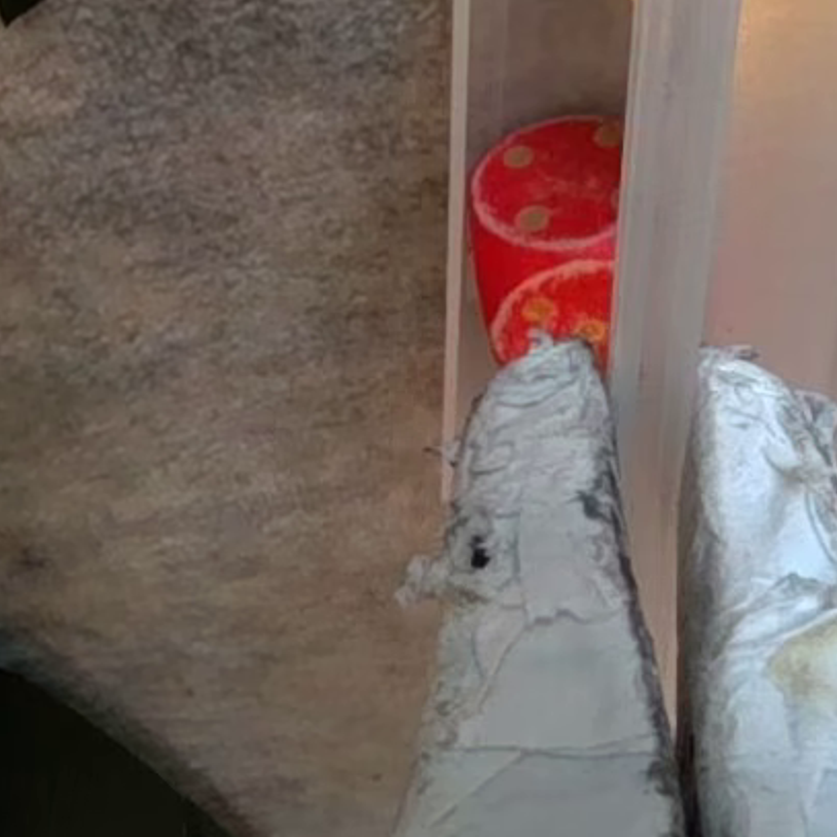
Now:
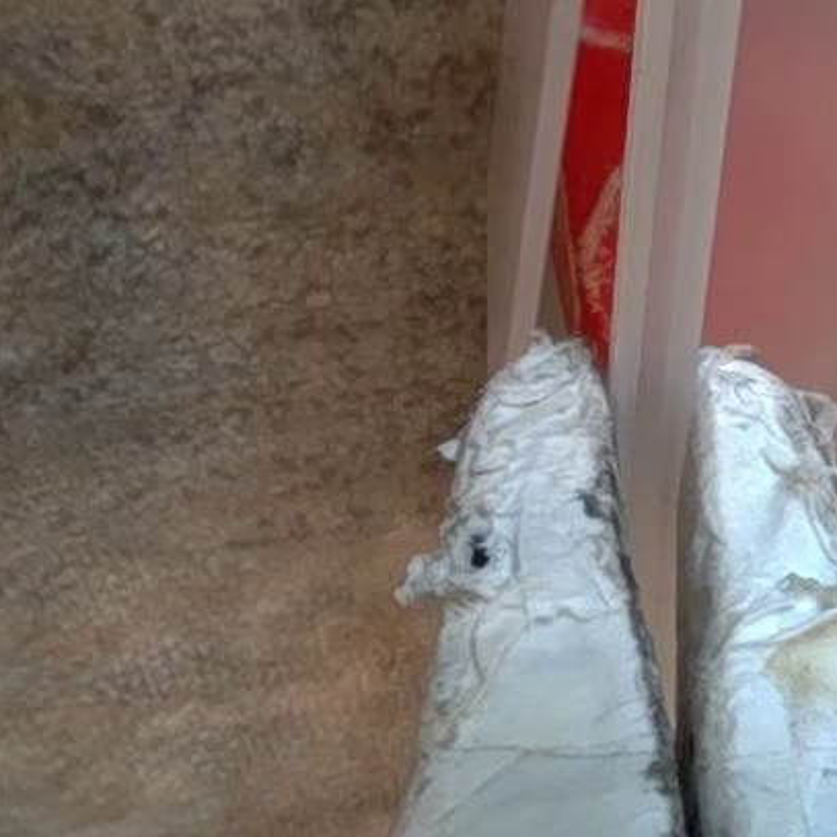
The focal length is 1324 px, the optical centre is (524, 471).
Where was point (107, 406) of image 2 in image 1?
[239, 359]
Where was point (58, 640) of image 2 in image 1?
[215, 481]
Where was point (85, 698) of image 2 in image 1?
[232, 511]
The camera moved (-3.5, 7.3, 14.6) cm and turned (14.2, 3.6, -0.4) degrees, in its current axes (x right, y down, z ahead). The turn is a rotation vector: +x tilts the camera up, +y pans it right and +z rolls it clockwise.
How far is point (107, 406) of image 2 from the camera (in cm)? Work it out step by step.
In image 1: (239, 359)
Lens distortion: small
With the camera's turn undone = (239, 359) rotated by (-14.2, -3.6, 0.4) degrees = (147, 688)
Parallax in y = 688 − 406 = 282 px
Pixels from centre = 688 − 471 = 217 px
Depth = (focal length × move down − pixels from centre × move ahead) ÷ parallax = (1324 × 7.3 − 217 × 14.6) ÷ 282 = (9665.2 − 3168.2) ÷ 282 = 6497 ÷ 282 = 23.0 cm
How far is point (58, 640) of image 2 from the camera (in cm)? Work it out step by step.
In image 1: (215, 481)
Lens distortion: small
With the camera's turn undone = (215, 481) rotated by (-14.2, -3.6, 0.4) degrees = (112, 817)
Parallax in y = 817 − 640 = 177 px
Pixels from centre = 817 − 471 = 346 px
Depth = (focal length × move down − pixels from centre × move ahead) ÷ parallax = (1324 × 7.3 − 346 × 14.6) ÷ 177 = (9665.2 − 5051.6) ÷ 177 = 4613.6 ÷ 177 = 26.1 cm
